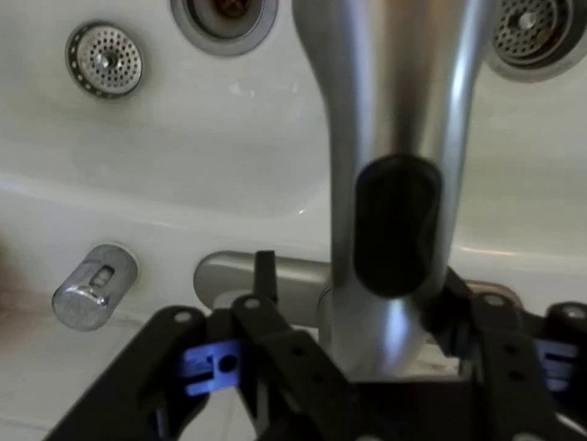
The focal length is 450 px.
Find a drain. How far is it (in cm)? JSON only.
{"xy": [103, 51], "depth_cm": 48.6}
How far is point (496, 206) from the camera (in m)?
0.398
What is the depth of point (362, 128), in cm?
10.6
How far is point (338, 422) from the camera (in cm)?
7.4
